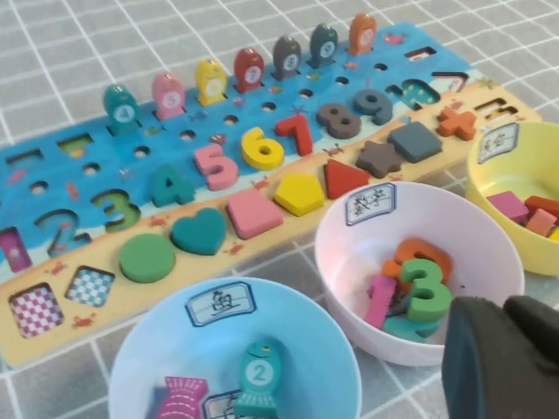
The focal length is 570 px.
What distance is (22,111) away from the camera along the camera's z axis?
462 mm

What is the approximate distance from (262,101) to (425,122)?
5.39 inches

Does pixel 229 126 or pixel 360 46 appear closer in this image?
pixel 229 126

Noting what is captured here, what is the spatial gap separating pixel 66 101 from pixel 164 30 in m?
0.131

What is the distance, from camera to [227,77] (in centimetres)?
50.0

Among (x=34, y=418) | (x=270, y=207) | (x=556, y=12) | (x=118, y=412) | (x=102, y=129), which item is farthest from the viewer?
(x=556, y=12)

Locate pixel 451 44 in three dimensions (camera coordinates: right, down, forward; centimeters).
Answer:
(16.8, -16.1, 56.0)

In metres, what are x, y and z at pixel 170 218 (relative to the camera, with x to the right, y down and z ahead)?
(-0.074, 0.006, 0.388)

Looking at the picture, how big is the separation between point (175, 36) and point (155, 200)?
0.726ft

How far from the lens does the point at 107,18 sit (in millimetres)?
561

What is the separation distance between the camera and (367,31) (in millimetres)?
524

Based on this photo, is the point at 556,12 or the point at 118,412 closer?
the point at 118,412

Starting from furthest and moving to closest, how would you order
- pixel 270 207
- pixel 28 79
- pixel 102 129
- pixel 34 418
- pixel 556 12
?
pixel 556 12 → pixel 28 79 → pixel 102 129 → pixel 270 207 → pixel 34 418

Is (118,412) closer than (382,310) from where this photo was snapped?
Yes

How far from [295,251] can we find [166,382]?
123mm

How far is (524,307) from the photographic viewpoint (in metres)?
0.107

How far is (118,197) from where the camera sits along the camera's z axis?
1.321 ft

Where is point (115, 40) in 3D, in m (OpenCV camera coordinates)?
(-0.152, -0.157, 0.536)

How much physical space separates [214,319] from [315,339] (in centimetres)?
5.8

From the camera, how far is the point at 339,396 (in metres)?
0.283

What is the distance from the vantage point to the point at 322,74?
0.510 metres

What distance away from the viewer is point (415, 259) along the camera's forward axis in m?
0.354

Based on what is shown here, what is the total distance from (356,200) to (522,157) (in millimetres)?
149
